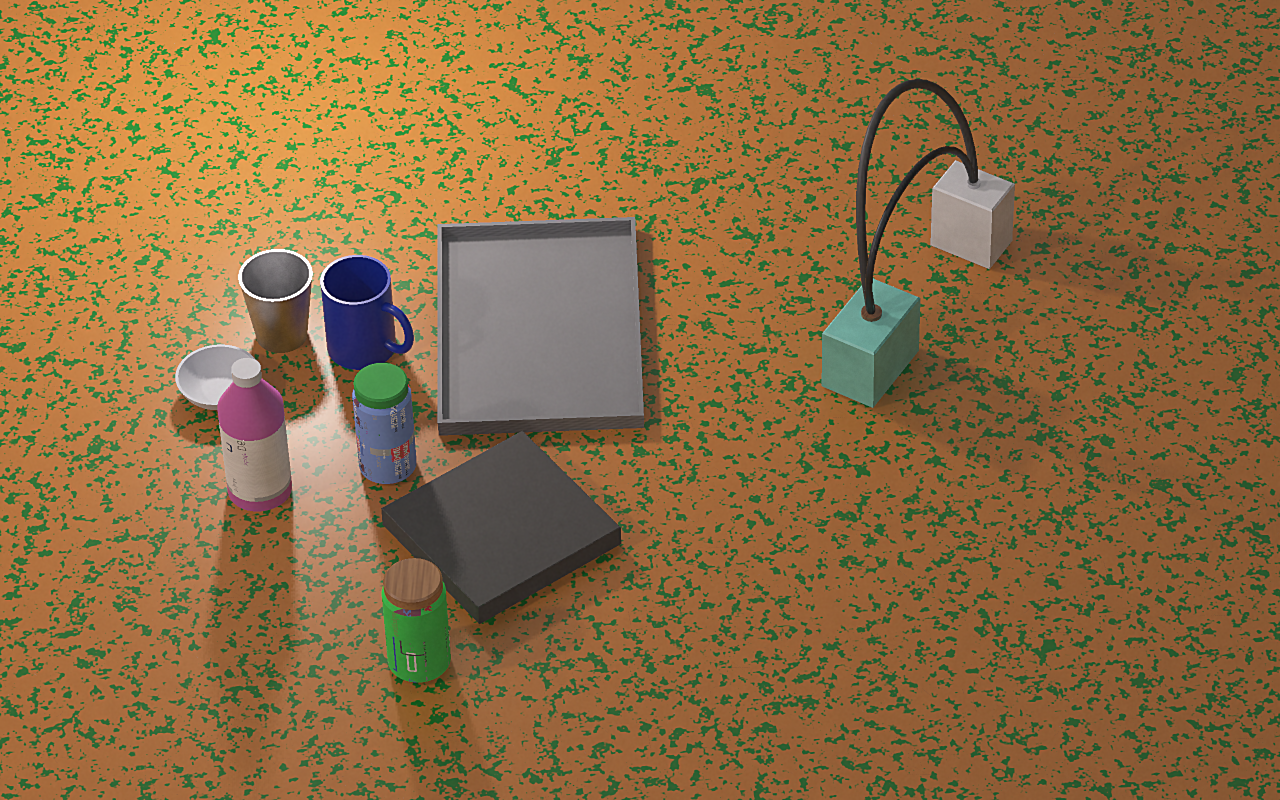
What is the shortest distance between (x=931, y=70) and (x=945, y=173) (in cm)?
28.0

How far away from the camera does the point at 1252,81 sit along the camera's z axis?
5.340 m

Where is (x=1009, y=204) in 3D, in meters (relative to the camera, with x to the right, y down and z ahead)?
(0.401, -0.212, 5.114)

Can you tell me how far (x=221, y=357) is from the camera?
5046mm

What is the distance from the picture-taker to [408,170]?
5267mm

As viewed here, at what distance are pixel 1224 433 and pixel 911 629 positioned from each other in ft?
1.418

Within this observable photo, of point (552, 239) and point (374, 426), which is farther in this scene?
point (552, 239)

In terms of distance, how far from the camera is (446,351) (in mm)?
5066

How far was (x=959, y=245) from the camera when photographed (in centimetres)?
513.9

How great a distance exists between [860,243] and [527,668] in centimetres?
58.3

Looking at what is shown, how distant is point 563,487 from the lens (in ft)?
16.048

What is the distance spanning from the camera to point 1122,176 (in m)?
5.236

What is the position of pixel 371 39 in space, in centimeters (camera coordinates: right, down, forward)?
(-30.9, -41.4, 542.0)

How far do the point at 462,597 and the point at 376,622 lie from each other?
91 millimetres

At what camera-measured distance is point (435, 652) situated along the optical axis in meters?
4.716

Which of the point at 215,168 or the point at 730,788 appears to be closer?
the point at 730,788
